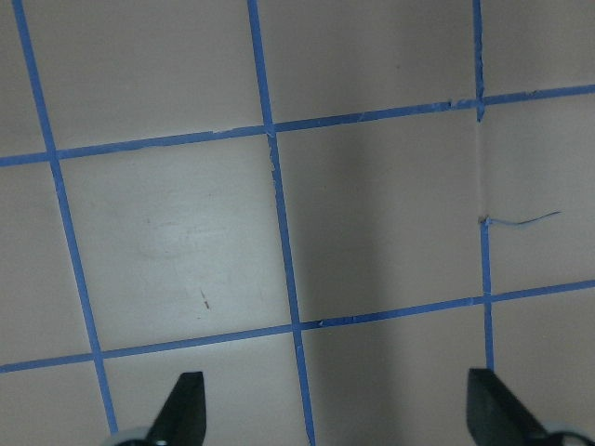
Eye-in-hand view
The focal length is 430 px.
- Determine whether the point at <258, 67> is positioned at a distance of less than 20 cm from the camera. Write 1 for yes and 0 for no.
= 0
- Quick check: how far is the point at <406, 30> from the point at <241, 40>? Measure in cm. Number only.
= 18.1
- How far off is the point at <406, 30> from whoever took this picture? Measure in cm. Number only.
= 47.3
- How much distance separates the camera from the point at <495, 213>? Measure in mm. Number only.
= 520
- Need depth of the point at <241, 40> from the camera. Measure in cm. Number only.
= 46.3
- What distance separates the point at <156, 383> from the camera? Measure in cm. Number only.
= 53.1
